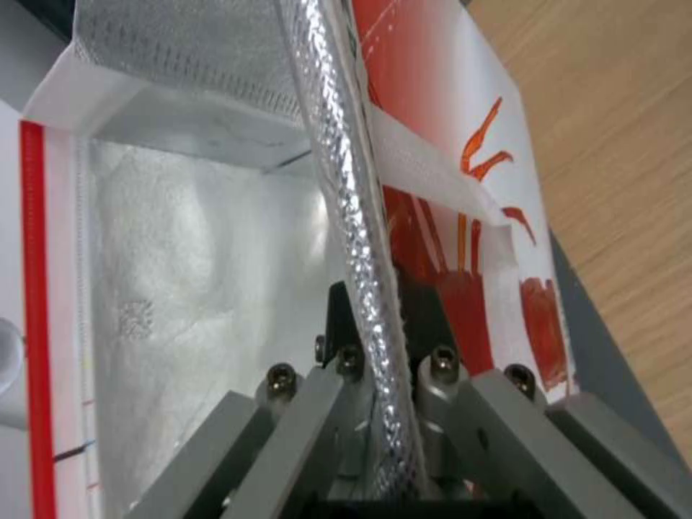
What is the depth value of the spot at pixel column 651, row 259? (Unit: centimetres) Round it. about 30cm
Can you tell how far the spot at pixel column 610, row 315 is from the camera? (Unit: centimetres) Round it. about 31cm
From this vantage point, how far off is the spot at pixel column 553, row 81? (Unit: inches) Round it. about 17in
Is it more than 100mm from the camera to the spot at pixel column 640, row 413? yes
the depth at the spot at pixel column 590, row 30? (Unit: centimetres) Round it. about 43cm
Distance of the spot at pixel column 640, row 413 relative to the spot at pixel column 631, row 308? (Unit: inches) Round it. about 3in
